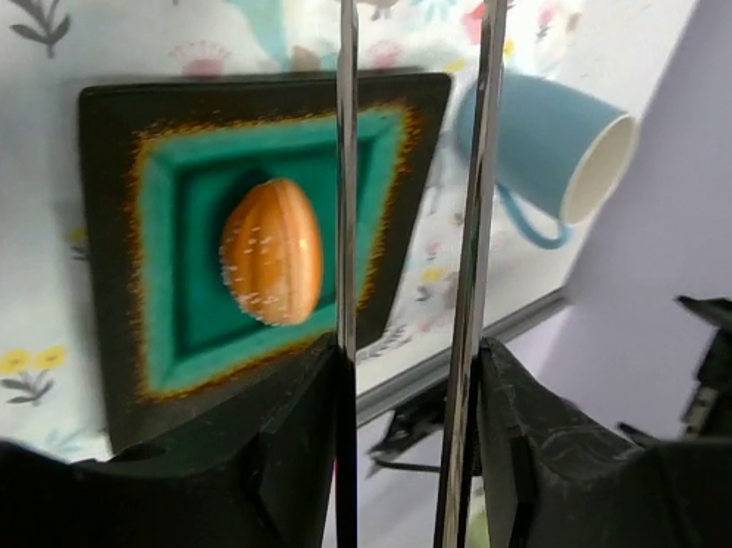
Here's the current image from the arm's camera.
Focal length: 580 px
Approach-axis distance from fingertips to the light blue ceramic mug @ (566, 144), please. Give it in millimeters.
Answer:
211
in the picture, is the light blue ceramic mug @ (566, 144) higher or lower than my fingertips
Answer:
higher
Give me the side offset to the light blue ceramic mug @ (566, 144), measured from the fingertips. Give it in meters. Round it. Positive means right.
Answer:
+0.09
